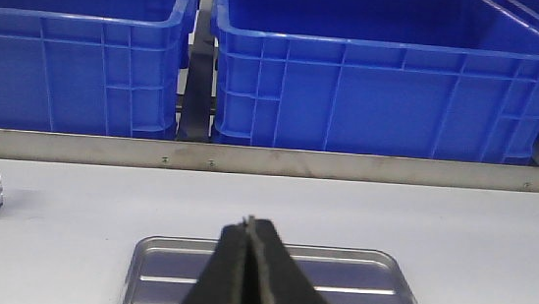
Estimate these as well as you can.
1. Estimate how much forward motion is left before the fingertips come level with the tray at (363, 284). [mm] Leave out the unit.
254
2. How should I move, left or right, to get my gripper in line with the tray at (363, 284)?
right
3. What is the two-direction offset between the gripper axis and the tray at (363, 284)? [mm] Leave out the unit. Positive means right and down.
(104, 209)
